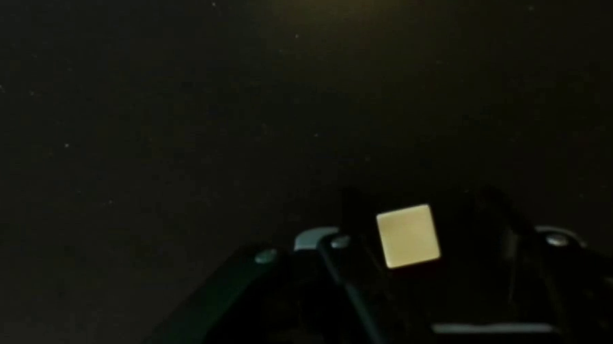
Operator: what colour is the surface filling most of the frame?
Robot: It's black or very dark.
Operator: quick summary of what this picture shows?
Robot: A small pale yellow block-like piece by the gripper's fingers, over a dark, speckled surface.
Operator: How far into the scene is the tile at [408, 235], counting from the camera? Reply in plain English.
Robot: The depth is 17.4 centimeters.
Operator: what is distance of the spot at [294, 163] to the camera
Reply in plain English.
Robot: I'd estimate 18.1 centimeters.
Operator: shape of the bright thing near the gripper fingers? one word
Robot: Square
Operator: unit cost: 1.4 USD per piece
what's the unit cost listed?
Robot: The unit cost is 1.4 USD per piece.
